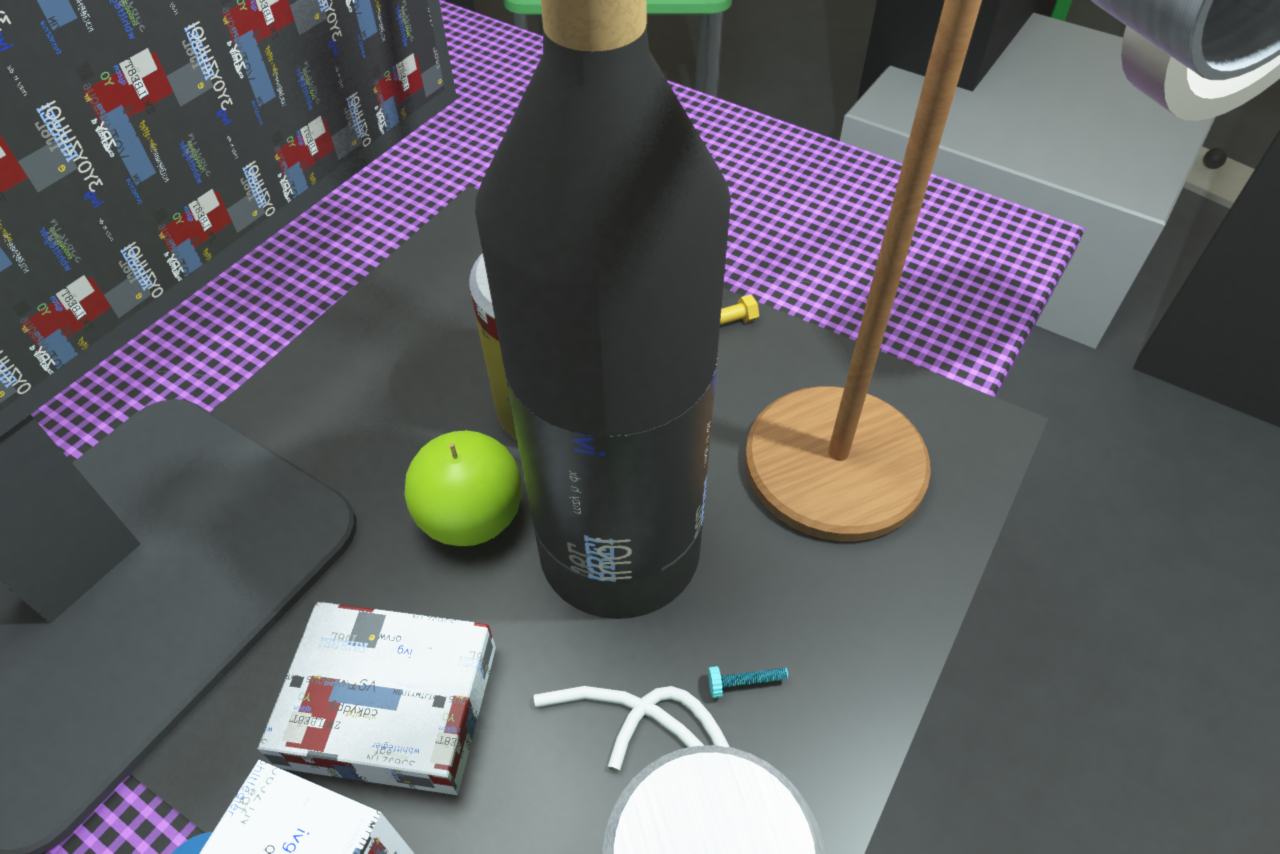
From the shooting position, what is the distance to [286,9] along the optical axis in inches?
16.22

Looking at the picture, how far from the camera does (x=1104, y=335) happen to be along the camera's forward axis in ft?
5.942

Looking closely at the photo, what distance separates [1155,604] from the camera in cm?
145.1

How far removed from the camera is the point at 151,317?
42.2 cm

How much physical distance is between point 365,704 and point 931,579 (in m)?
0.291

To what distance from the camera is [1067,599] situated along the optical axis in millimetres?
1457

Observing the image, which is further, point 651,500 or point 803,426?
point 803,426

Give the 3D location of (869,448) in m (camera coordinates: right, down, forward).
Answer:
(0.131, 0.012, 0.520)

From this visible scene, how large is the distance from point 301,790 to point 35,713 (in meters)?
0.274

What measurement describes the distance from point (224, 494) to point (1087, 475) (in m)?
1.495

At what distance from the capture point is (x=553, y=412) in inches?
13.64

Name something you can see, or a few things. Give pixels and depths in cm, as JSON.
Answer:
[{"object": "bottle", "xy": [607, 308], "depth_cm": 29.6}]

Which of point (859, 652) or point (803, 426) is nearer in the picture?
point (859, 652)

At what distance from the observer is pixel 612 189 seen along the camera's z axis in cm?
27.6

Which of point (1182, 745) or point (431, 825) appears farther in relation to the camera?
point (1182, 745)

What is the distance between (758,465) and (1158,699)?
1161 mm

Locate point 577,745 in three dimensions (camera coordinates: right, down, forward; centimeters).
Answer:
(-3.0, 15.0, 43.2)

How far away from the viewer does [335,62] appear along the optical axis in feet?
1.471
